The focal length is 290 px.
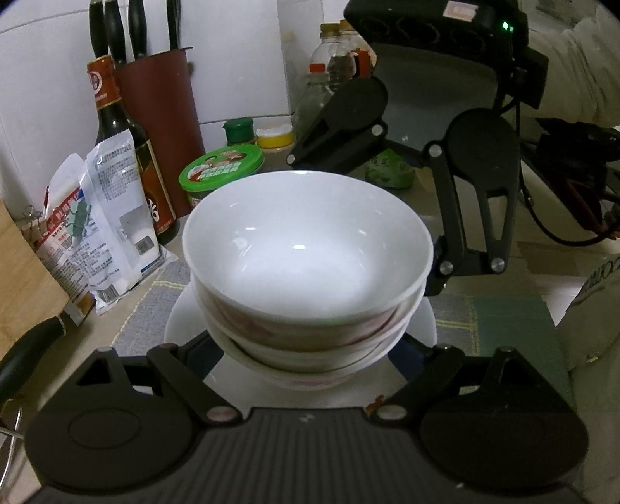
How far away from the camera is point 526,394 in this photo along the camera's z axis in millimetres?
53

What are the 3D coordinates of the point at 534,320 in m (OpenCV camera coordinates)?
(0.210, 0.057, 0.203)

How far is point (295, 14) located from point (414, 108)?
31.9 cm

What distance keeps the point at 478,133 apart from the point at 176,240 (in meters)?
0.34

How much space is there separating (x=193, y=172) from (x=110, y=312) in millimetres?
183

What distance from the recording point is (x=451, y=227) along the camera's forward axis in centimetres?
13.2

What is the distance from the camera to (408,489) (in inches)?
1.38

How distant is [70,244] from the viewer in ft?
0.69

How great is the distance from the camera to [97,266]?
9.13 inches

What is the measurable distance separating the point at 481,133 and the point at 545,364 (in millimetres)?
194

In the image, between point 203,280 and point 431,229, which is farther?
point 431,229

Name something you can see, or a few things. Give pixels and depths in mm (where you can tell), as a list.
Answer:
- dark sauce bottle (116, 128): 232 mm
- green-lidded tub (221, 171): 292 mm
- white plate (182, 318)
- grey checked mat (147, 310): 251 mm
- knife block (163, 116): 290 mm

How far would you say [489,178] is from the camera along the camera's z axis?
0.12m

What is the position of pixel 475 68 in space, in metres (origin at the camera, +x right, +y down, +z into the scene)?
(0.083, -0.094, 0.101)

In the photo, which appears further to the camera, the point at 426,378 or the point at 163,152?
the point at 163,152

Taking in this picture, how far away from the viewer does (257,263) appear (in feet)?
0.51

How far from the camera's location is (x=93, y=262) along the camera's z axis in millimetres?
229

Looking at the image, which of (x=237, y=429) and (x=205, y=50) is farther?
(x=205, y=50)
